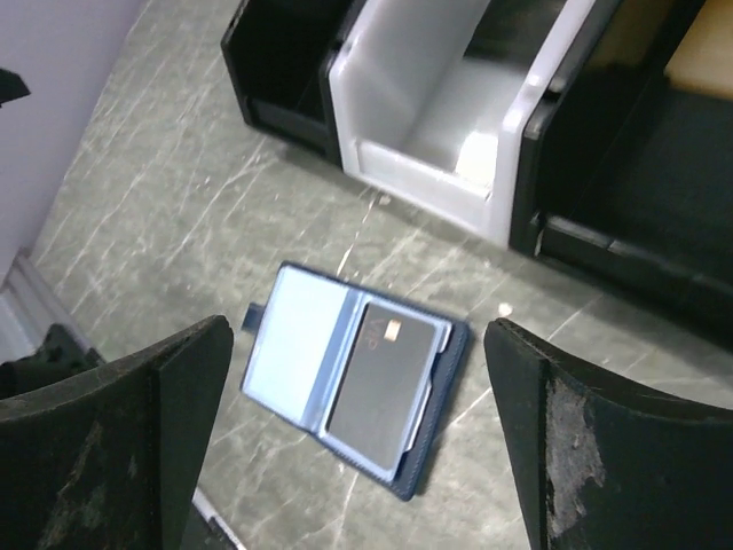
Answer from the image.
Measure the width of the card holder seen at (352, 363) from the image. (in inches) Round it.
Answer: About 4 in, judging by the image.
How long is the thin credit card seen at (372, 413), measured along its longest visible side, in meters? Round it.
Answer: My estimate is 0.09 m.
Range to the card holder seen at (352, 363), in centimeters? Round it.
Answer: 28 cm.
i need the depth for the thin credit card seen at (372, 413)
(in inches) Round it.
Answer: The depth is 10 in.
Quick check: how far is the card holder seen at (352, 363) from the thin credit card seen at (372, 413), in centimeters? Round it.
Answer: I'd say 3 cm.
